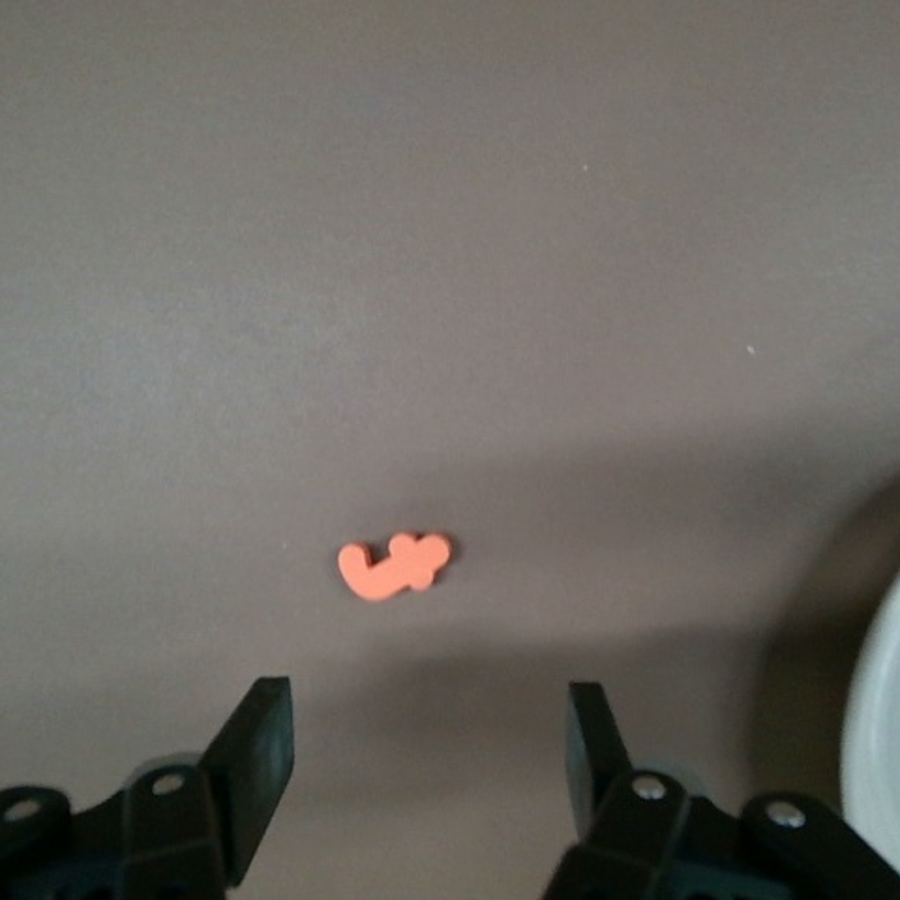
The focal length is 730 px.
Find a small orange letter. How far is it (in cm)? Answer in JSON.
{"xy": [396, 565], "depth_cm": 20.6}
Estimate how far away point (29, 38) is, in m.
0.210
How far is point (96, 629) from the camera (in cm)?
21.8
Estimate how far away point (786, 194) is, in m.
0.204
